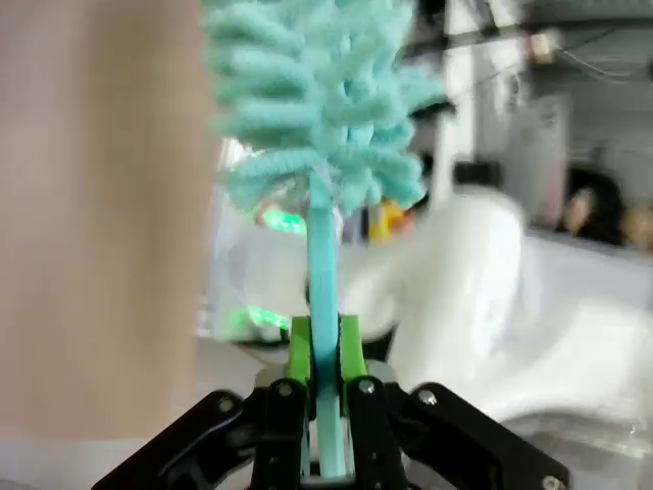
Prompt: in the picture how much farther away point (600, 158) is than point (262, 254)
Options: 978.2 centimetres | 141.8 centimetres | 513.8 centimetres | 269.9 centimetres
Response: 141.8 centimetres

Prompt: If I'm looking through this camera, how far away is point (605, 101)?
Options: 825.9 centimetres | 400.2 centimetres | 193.9 centimetres
Response: 193.9 centimetres

Prompt: Say the depth of point (81, 241).
Options: 28.7 centimetres | 15.2 centimetres
Response: 28.7 centimetres

Prompt: I need the depth offset of point (110, 412) relative to point (204, 475), please.
Options: 46.0 centimetres | 23.2 centimetres
Response: 23.2 centimetres

